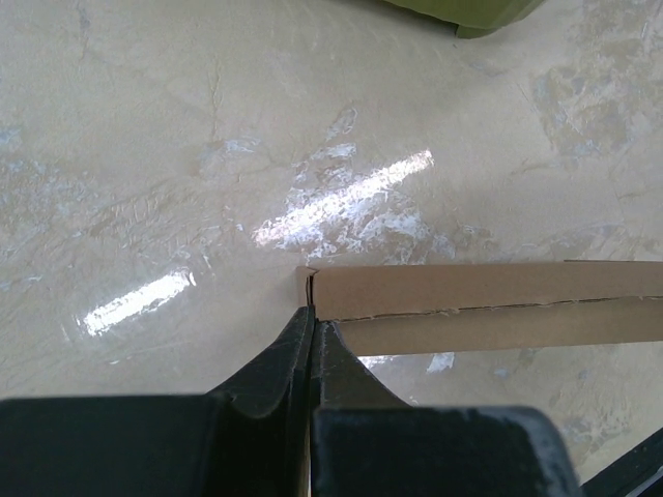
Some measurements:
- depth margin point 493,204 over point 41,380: 5.4 cm
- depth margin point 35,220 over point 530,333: 10.0 cm
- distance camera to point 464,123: 30.9 cm
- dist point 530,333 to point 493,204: 16.9 cm
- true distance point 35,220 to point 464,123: 30.7 cm
